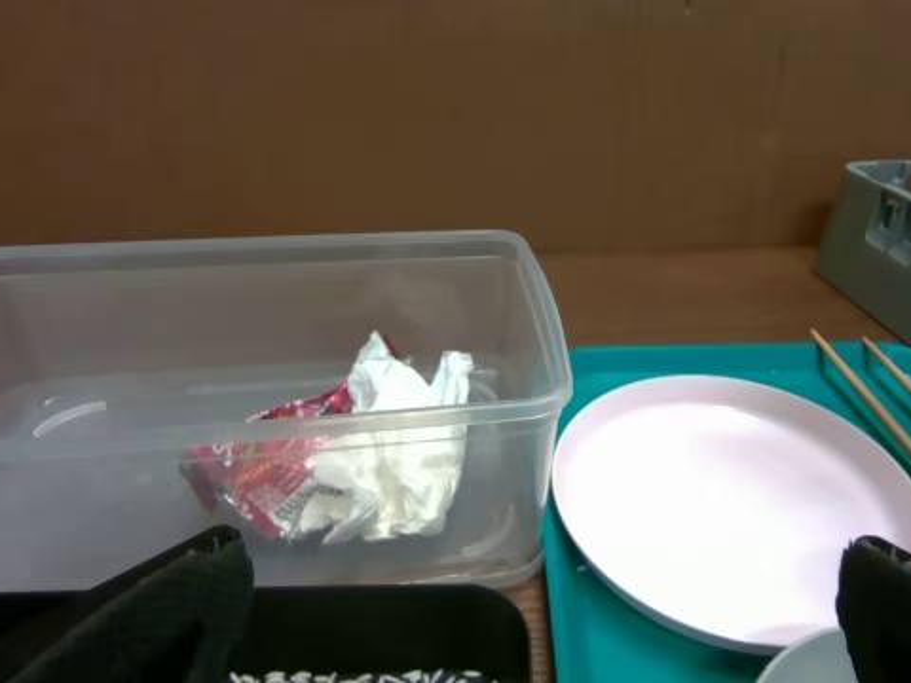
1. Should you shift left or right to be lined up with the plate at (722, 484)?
Right.
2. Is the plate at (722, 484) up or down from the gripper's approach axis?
Down.
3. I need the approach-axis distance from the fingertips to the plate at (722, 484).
Roughly 7.7 in.
